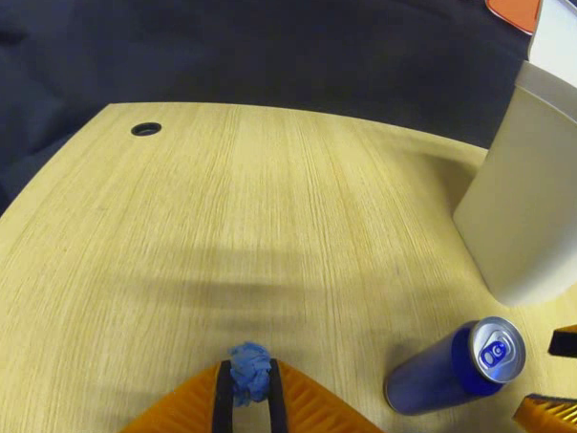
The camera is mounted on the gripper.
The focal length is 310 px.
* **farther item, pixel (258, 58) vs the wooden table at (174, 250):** Pixel (258, 58)
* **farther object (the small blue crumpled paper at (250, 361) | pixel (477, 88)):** Pixel (477, 88)
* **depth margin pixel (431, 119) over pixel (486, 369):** 448 millimetres
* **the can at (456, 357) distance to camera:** 131 millimetres
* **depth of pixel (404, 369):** 182 millimetres
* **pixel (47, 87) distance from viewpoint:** 392 millimetres
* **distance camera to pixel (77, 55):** 380 millimetres
